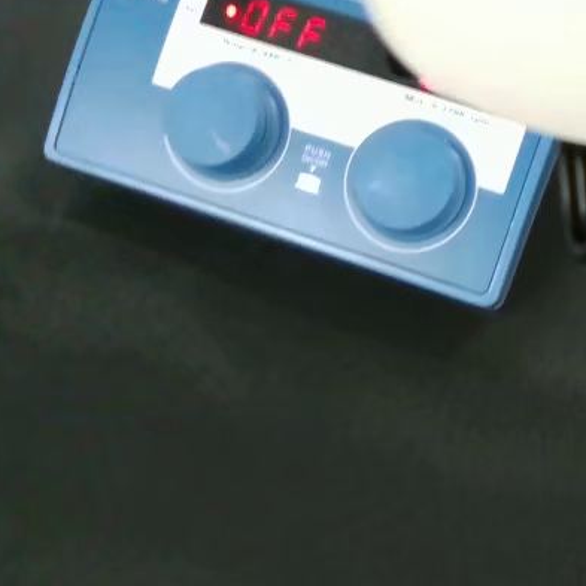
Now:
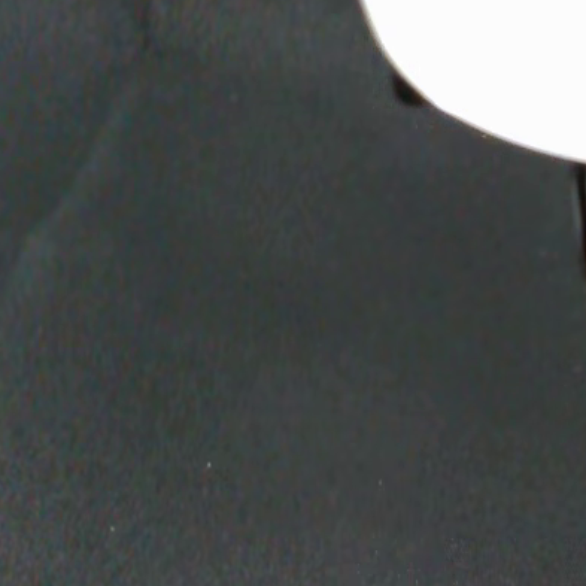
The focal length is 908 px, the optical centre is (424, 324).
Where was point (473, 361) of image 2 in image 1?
[284, 569]
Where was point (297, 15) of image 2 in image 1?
[125, 313]
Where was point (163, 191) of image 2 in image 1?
[16, 463]
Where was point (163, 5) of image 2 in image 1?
[14, 315]
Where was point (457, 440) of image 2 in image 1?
out of view
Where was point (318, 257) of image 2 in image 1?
[151, 500]
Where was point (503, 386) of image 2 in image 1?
out of view
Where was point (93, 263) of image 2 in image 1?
out of view
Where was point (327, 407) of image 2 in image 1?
out of view
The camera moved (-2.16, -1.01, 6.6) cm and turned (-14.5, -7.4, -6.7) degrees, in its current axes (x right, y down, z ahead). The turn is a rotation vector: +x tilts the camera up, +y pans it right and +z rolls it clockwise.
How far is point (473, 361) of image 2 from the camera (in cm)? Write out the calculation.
In image 1: (284, 569)
Lens distortion: small
With the camera's turn undone = (284, 569) rotated by (14.5, 7.4, 6.7) degrees = (392, 322)
Parallax in x = 392 - 473 = -81 px
Pixels from centre = 392 - 424 = -32 px
Depth = (focal length × move right - pixels from centre × move ahead) / parallax = (908 × (-2.16) - (-32) × 6.6) / (-81) = (-1961.28 - (-211.2)) / (-81) = -1750.08 / (-81) = 21.6 cm
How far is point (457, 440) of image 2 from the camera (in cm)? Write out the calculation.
In image 1: out of view, so can't triangulate
Estimated depth ≈ 22.2 cm
